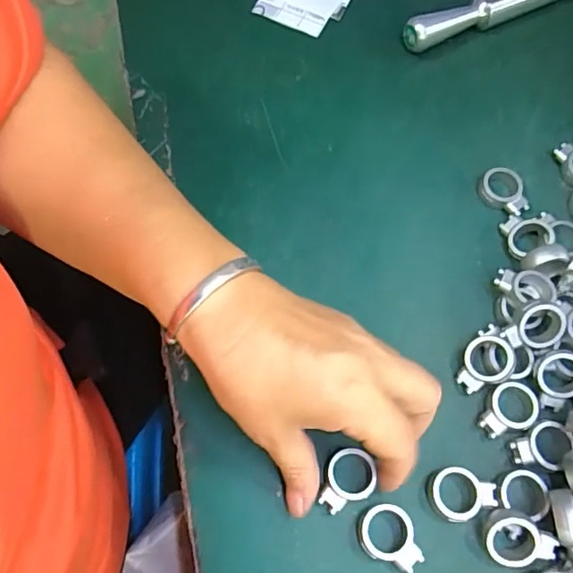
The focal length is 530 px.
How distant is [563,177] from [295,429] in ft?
0.83

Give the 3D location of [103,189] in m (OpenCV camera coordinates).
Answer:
(-0.083, -0.044, 0.243)

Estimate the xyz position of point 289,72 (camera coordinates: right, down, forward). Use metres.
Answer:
(0.002, -0.150, 0.379)

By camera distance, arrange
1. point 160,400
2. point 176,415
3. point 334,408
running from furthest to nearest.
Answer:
point 160,400
point 176,415
point 334,408

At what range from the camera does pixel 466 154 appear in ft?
1.19

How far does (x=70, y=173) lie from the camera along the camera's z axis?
24.8 centimetres

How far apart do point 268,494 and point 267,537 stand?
0.02 metres

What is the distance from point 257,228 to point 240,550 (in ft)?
0.61

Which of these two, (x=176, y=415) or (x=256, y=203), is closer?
(x=176, y=415)

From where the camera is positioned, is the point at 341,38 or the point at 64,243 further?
the point at 341,38

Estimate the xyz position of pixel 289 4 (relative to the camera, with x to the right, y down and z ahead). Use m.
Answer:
(0.002, -0.211, 0.406)

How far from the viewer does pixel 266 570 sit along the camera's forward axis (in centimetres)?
25.7

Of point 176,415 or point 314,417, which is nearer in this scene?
point 314,417

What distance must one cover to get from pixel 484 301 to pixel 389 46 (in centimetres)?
20.5

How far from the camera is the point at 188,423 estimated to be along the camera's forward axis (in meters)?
0.28

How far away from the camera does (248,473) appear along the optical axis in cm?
27.6

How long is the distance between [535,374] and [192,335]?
0.631 feet

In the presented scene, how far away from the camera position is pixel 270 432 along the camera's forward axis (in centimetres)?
23.8

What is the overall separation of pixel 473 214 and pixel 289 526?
0.22m

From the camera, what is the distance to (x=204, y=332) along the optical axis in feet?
0.74

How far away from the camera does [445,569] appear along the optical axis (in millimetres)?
262

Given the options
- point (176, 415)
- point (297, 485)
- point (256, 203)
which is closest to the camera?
point (297, 485)

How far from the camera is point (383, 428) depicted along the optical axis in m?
0.23
